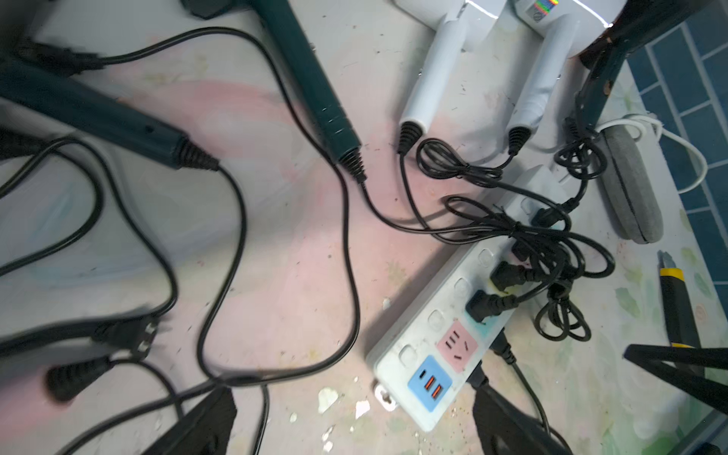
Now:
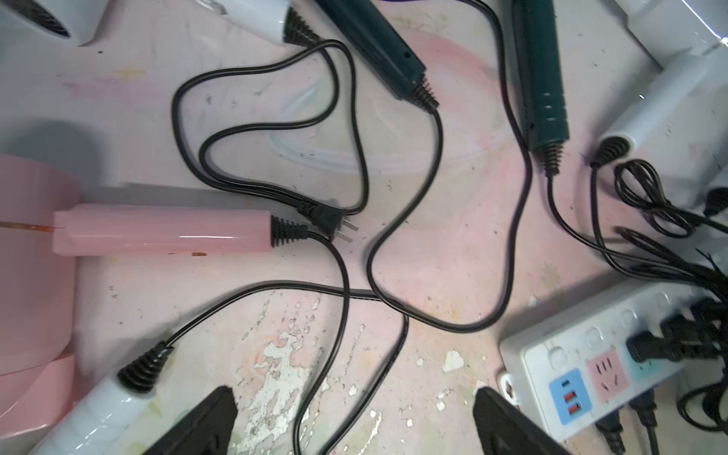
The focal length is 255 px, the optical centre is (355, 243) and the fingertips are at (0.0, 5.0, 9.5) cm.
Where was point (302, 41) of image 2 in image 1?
[22, 152]
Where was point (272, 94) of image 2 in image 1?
[12, 224]
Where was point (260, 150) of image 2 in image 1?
[24, 292]
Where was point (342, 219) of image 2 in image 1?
[147, 328]
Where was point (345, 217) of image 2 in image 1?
[152, 323]
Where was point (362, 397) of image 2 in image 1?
out of view
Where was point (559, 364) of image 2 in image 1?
[411, 361]
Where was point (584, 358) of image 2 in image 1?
[433, 342]
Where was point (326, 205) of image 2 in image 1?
[126, 319]
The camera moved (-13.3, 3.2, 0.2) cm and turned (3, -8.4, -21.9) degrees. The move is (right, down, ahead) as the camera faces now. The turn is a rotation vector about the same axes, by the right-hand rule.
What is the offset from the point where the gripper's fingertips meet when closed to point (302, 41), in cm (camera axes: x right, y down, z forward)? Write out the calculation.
Same point in image 1: (22, 152)
Lens distortion: small
With the camera's turn undone = (22, 152) rotated by (-3, 8.4, 21.9) degrees = (156, 87)
Disparity in x = 156 − 302 = -146 px
Pixels from centre = 156 − 355 = -199 px
Depth = (focal length × move right − pixels from centre × move ahead) / disparity = (255 × (-13.3) − (-199) × 0.2) / (-146) = (-3391.5 − (-39.8)) / (-146) = -3351.7 / (-146) = 23.0 cm
Right of the camera ≈ -4.8 cm
Down from the camera ≈ -17.1 cm
Offset = (right, down, depth) − fingertips = (-4.8, -17.1, 23.0) − (0.0, 5.0, 9.5) = (-4.8, -22.1, 13.5) cm
Between the fingers? no
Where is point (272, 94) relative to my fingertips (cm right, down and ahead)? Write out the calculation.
Same point in image 1: (12, 224)
Lens distortion: small
With the camera's turn undone = (12, 224) rotated by (-3, 8.4, 21.9) degrees = (126, 139)
Disparity in x = 126 − 272 = -146 px
Pixels from centre = 126 − 355 = -229 px
Depth = (focal length × move right − pixels from centre × move ahead) / disparity = (255 × (-13.3) − (-229) × 0.2) / (-146) = (-3391.5 − (-45.8)) / (-146) = -3345.7 / (-146) = 22.9 cm
Right of the camera ≈ -7.5 cm
Down from the camera ≈ -12.5 cm
Offset = (right, down, depth) − fingertips = (-7.5, -12.5, 22.9) − (0.0, 5.0, 9.5) = (-7.5, -17.5, 13.4) cm
Between the fingers? no
